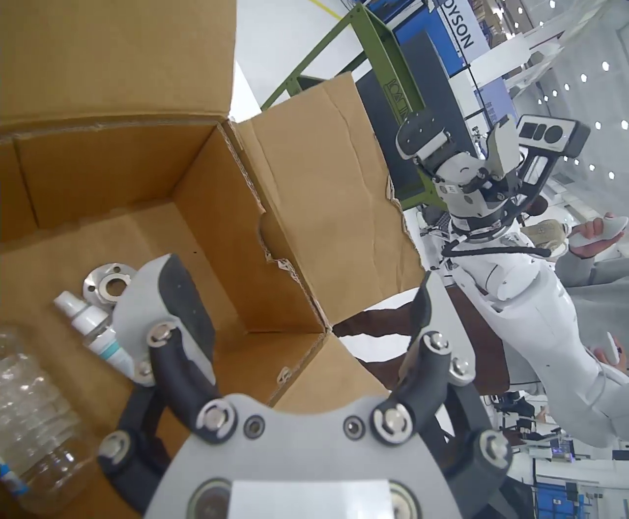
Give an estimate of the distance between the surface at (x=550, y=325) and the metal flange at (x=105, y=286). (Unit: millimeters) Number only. 571
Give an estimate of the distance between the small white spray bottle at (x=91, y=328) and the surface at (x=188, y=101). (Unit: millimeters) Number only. 220
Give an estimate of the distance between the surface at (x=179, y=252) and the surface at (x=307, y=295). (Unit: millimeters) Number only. 187
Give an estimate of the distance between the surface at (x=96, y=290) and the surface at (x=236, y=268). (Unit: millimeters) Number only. 148
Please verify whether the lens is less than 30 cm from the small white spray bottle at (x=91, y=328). Yep.
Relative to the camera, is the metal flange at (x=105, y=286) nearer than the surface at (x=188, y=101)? Nope.
